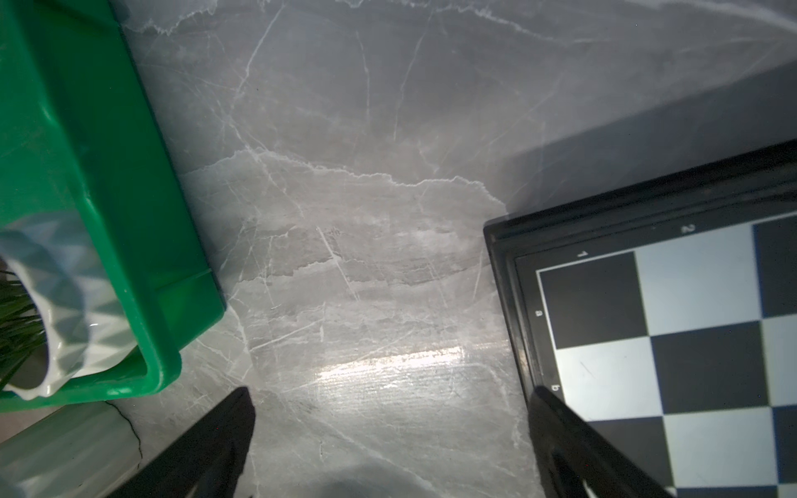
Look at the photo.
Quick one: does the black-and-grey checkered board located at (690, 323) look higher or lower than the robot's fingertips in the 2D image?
higher

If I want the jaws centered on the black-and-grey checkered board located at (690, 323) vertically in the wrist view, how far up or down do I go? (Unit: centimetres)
1.2 up

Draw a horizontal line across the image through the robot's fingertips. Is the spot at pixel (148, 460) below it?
yes

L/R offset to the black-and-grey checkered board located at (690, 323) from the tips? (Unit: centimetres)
11.8 right

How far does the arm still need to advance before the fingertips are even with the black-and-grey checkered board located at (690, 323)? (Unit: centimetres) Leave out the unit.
2.4

